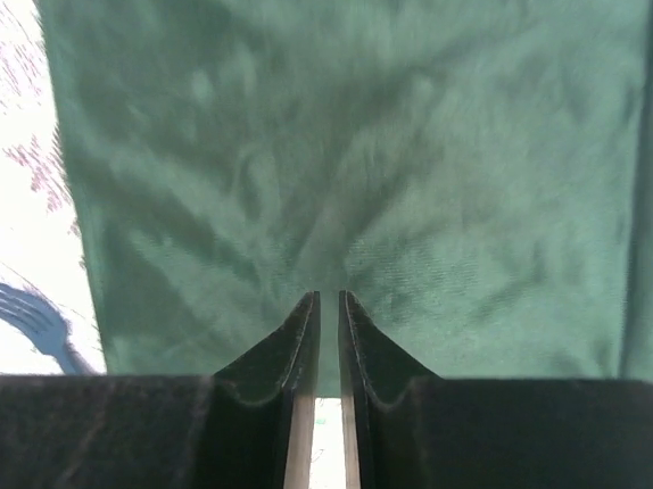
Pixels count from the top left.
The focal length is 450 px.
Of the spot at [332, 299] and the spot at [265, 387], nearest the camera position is the spot at [265, 387].
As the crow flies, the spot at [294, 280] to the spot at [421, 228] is 59mm.
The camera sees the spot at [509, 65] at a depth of 163mm.
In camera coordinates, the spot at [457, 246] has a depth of 182mm.
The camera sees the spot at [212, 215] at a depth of 192mm.
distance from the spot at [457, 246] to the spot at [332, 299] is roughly 57mm
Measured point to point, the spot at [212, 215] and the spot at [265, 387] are 128mm apart.
